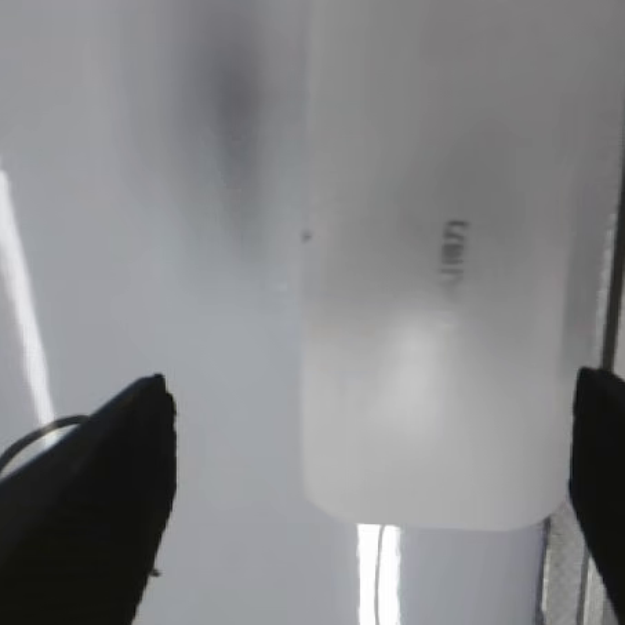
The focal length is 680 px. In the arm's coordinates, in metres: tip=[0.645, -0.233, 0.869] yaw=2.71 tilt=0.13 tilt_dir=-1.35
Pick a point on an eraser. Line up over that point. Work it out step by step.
Eraser: at (458, 249)
Where the gripper would land: (381, 332)
Gap right in the image ~ 0.018 m
Gap up in the image ~ 0.021 m
Image right, in the arm's axes = (cos(yaw), sin(yaw)) = (cos(2.71), sin(2.71)) = (-0.908, 0.418)
Image up, in the arm's axes = (-sin(yaw), cos(yaw)) = (-0.418, -0.908)
Move = gap right * image right + gap up * image up = 0.018 * (-0.908, 0.418) + 0.021 * (-0.418, -0.908) = (-0.025, -0.012) m
Goal = tip + move = (0.645, -0.233) + (-0.025, -0.012) = (0.620, -0.245) m
Length of the move = sqrt((-0.025)**2 + (-0.012)**2) = 0.028 m
Lined up before moving (within 0.02 m)? 0.028 >= 0.02, so no
